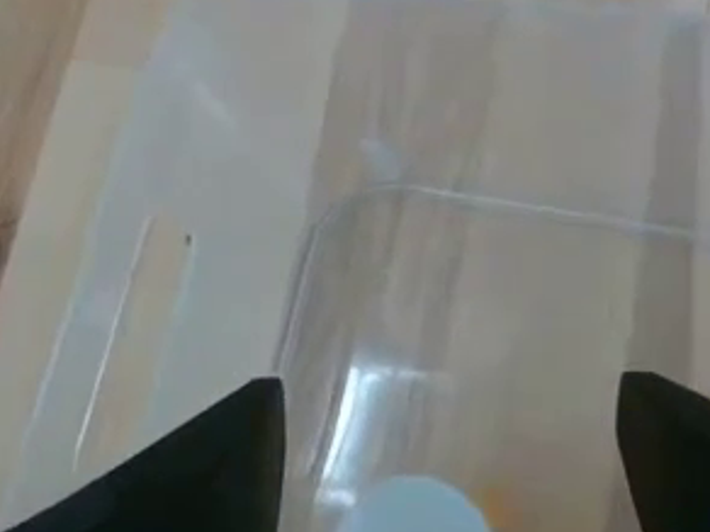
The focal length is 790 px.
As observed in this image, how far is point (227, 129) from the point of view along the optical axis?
0.232 meters

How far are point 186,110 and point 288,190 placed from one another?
0.043m

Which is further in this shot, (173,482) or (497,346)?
(497,346)

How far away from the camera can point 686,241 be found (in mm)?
194

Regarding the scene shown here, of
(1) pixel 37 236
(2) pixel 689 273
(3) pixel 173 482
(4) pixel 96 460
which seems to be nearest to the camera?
(3) pixel 173 482

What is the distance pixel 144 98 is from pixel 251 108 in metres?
0.035

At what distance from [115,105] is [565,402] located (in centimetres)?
15.8

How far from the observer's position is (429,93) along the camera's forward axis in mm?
220

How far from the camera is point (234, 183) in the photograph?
227 millimetres

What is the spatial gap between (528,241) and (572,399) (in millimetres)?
42

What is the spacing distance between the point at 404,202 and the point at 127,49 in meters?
0.104

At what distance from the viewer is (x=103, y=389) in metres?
0.220

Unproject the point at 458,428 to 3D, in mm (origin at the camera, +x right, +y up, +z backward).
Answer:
(26, -41, -195)

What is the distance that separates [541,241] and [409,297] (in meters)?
0.037

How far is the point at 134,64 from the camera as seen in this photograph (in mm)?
245

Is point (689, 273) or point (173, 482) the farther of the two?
point (689, 273)

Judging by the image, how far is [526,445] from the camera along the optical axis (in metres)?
0.190

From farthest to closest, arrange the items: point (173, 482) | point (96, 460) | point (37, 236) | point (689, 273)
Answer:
point (37, 236) → point (96, 460) → point (689, 273) → point (173, 482)

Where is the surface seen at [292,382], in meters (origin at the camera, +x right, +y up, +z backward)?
(-0.016, -0.031, -0.208)

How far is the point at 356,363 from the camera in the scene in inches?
8.07

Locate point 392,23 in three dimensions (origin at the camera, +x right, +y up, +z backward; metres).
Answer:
(0.011, 0.070, -0.228)

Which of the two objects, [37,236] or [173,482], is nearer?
[173,482]

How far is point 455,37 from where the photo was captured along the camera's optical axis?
223 mm
